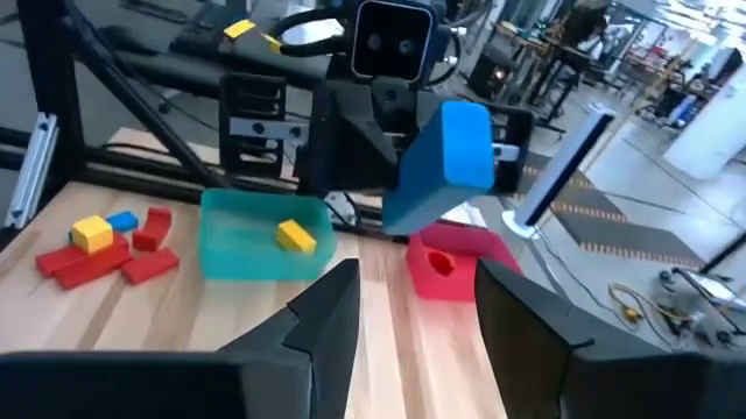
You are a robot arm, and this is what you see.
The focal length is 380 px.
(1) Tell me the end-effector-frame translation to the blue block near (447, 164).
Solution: right 1.1 centimetres; up 2.7 centimetres; forward 2.3 centimetres
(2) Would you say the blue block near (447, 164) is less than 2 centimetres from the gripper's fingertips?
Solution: no
